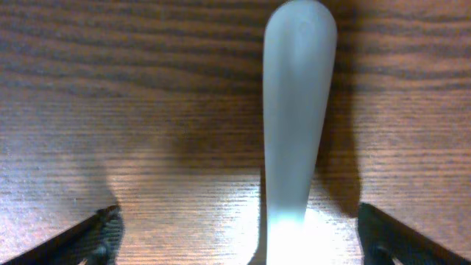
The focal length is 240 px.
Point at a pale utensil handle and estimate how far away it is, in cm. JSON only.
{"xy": [299, 110], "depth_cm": 7.5}
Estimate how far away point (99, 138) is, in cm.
8.7
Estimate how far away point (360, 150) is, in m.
0.092
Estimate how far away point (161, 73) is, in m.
0.081
